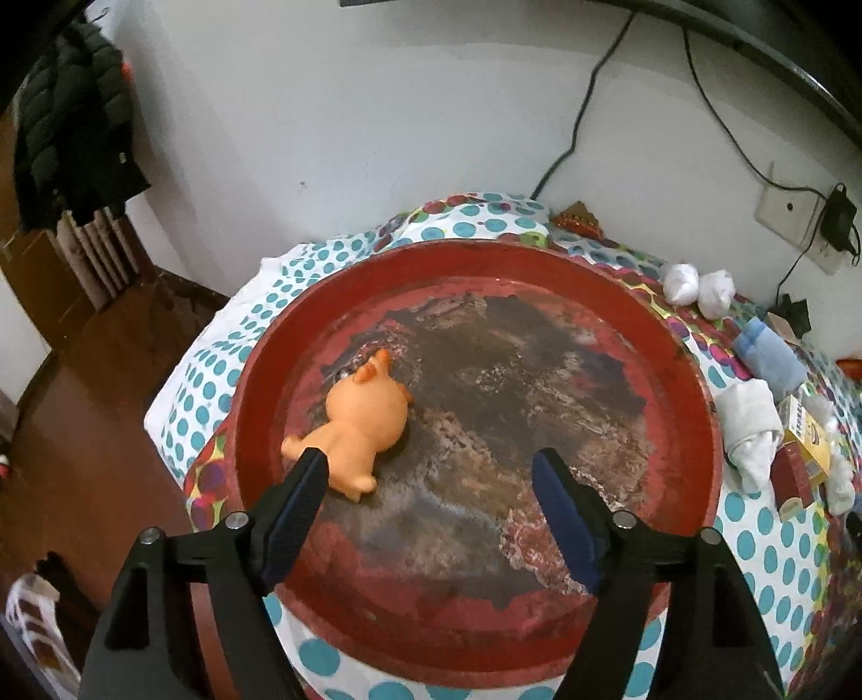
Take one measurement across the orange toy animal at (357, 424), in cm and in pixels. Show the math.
Actual span ~ 4.5 cm
Endpoints: (326, 396), (386, 450)
Apparent span = sqrt((386 - 326)**2 + (450 - 396)**2) = 81 px
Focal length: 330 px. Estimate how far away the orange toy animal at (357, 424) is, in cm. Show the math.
Distance = focal length * actual span / apparent span = 330 * 4.5 / 81 = 18.3 cm
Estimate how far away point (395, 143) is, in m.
0.413
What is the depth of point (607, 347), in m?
0.250
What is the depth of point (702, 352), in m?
0.242
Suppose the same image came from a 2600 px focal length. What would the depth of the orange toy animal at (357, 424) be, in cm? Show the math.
Distance = focal length * actual span / apparent span = 2600 * 4.5 / 81 = 144.4 cm
